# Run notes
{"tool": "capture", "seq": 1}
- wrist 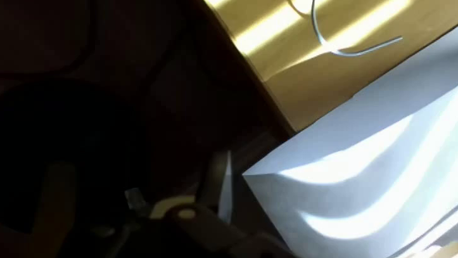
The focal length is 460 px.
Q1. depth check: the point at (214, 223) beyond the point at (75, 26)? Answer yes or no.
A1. No.

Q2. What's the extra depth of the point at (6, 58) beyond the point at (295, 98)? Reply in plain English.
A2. The front-to-back separation from the point at (295, 98) back to the point at (6, 58) is 67.4 cm.

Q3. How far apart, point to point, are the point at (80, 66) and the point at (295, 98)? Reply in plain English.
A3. Going straight from the point at (80, 66) to the point at (295, 98) covers 79.8 cm.

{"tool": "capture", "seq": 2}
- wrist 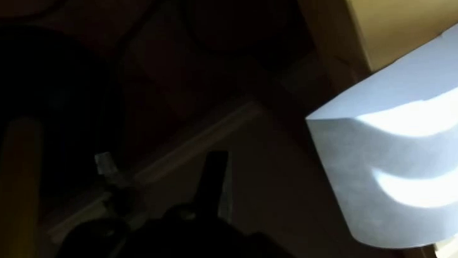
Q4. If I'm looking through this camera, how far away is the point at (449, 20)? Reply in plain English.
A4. The range from the camera to the point at (449, 20) is 20.5 cm.

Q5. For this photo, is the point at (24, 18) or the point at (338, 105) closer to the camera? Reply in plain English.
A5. The nearer to the camera, of the point at (24, 18) and the point at (338, 105), is the point at (338, 105).

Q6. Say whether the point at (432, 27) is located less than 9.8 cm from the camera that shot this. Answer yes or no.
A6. No.

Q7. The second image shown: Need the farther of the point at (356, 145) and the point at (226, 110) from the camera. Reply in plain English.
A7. Between the point at (356, 145) and the point at (226, 110), the greater distance from the camera belongs to the point at (226, 110).

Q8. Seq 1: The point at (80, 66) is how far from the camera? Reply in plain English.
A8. Measured from the camera, the point at (80, 66) is 96.3 cm away.

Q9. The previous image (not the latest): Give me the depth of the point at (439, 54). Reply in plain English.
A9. The range from the camera to the point at (439, 54) is 26.1 cm.

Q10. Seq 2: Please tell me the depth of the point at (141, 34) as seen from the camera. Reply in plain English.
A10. The distance from the camera to the point at (141, 34) comes out to 93.9 cm.

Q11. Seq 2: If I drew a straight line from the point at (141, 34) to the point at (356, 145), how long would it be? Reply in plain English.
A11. Measured point to point, the point at (141, 34) and the point at (356, 145) are 80.0 cm apart.

